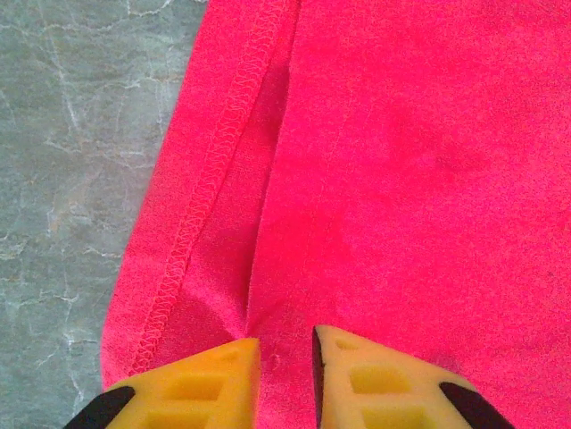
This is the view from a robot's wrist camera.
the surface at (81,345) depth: 12.2cm.
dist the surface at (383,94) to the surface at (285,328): 8.6cm.
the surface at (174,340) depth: 12.3cm.
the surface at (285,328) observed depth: 12.4cm.
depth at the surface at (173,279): 11.9cm.
